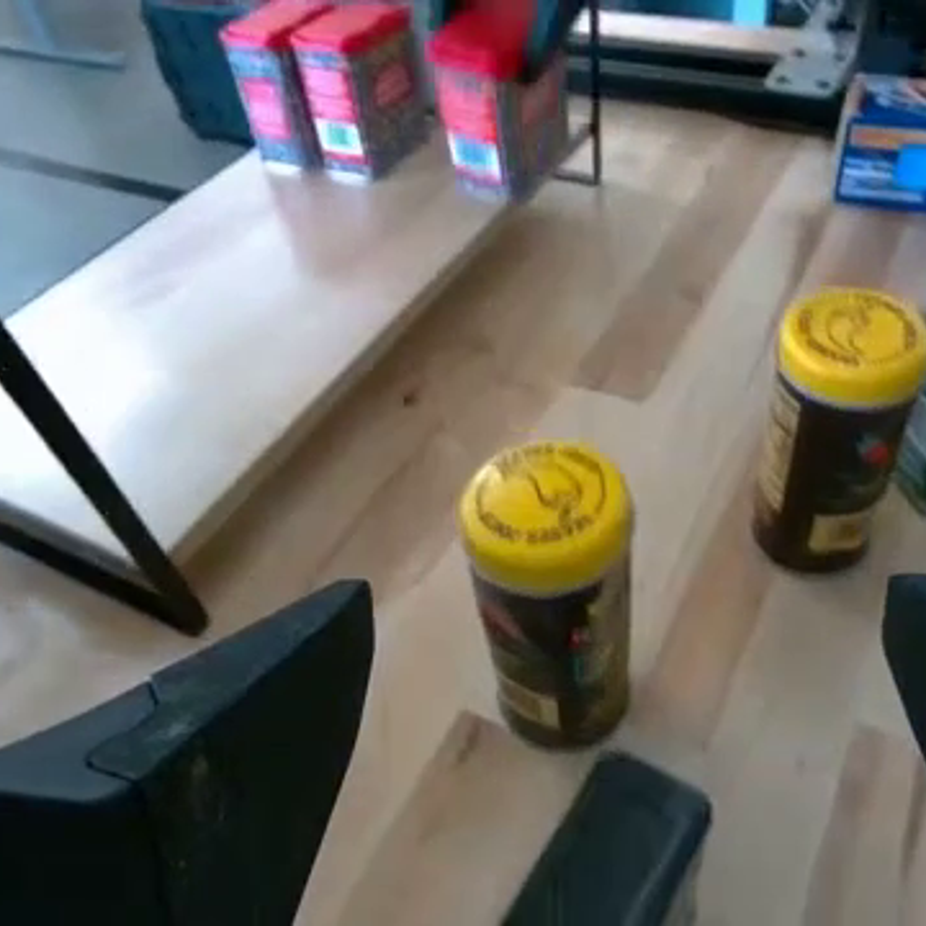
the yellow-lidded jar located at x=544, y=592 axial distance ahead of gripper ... 0.11m
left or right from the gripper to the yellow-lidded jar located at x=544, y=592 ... left
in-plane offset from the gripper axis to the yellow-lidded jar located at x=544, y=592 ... left 0.01m and down 0.05m
